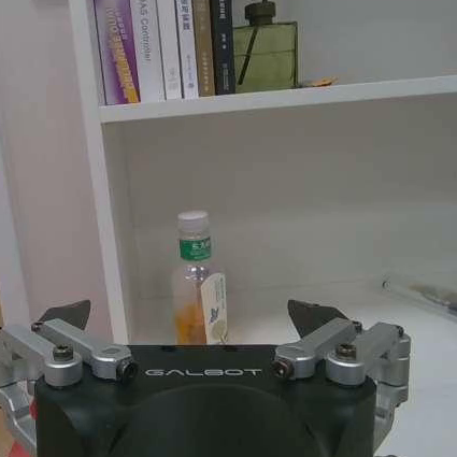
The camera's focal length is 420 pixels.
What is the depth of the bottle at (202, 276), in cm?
54.6
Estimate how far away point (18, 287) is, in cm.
77.3
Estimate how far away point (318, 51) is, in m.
0.682
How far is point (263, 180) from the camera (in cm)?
73.0
